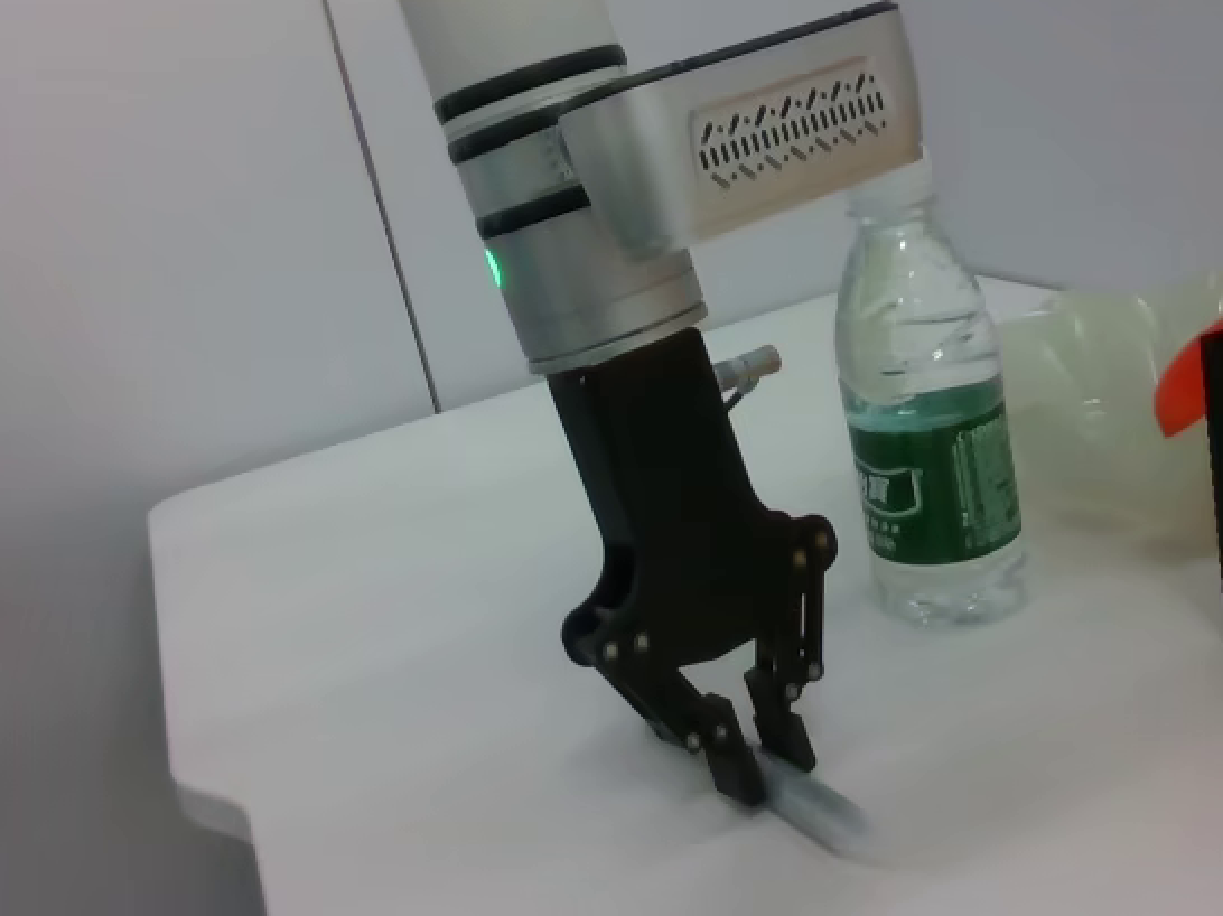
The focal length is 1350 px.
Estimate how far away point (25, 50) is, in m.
0.816
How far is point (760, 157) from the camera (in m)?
0.352
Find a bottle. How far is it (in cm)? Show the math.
Location: (917, 350)
Edges: (846, 407), (1003, 381)
Size in pixels = √((1003 - 846)² + (407 - 381)²) = 159 px
Physical size ≈ 5.9 cm
Distance = focal length × physical size / size in pixels = 1350 × 5.9 / 159 = 50.1 cm
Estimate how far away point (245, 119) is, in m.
0.870
